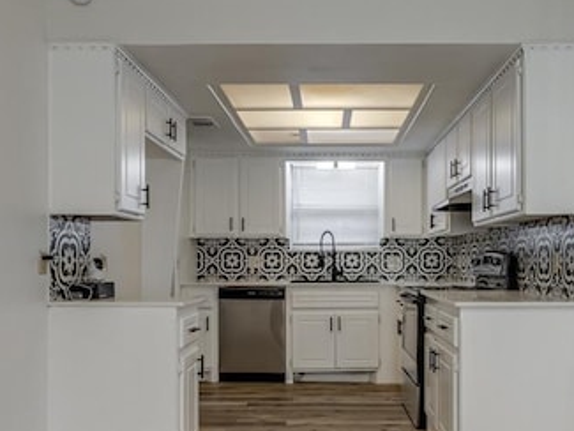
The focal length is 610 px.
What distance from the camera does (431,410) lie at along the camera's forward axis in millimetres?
3701

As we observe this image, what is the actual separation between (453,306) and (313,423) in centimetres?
168

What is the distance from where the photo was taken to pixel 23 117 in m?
2.90

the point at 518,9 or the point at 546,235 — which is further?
the point at 546,235

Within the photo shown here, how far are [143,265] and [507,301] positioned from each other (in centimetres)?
237

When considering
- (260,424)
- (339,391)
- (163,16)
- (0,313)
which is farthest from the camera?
(339,391)

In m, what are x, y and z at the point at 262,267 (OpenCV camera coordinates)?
(-0.24, 0.54, 6.18)

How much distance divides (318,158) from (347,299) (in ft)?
4.49

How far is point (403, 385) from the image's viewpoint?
4796 millimetres

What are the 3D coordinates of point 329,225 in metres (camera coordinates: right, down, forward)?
(0.45, 0.11, 6.28)

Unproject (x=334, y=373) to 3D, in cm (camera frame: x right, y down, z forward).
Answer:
(45, 149, 562)

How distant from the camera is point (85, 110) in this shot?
123 inches

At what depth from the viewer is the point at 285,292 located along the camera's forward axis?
570 cm

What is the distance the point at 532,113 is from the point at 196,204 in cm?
368

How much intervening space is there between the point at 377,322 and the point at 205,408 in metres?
1.80

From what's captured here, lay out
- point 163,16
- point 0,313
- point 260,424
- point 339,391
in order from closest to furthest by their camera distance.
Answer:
point 0,313, point 163,16, point 260,424, point 339,391

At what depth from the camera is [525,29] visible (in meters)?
2.98

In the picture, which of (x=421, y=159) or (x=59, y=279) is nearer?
(x=59, y=279)

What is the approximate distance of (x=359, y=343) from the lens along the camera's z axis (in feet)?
18.3

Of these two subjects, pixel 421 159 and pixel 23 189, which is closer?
pixel 23 189

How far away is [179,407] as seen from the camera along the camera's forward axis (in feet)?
9.83

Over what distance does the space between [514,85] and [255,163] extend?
3.23m

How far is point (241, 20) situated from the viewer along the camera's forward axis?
3.09 m
